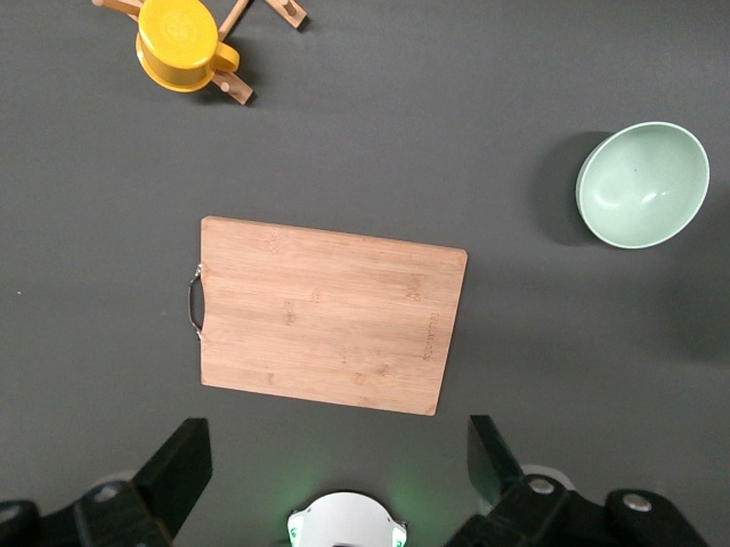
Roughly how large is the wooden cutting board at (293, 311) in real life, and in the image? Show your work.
Actual size ≈ 32.4 cm
Opposite edges: (205, 300), (450, 333)
Size in the image = √((450 − 205)² + (333 − 300)²) = 247 px
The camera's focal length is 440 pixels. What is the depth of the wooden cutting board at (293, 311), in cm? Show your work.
Distance = focal length × actual size / size in the image = 440 × 32.4 / 247 = 57.7 cm
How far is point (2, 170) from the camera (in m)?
0.55
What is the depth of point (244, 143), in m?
0.53
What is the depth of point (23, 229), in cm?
56.8
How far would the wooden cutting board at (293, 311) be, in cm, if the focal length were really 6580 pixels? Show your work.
Distance = focal length × actual size / size in the image = 6580 × 32.4 / 247 = 863.1 cm
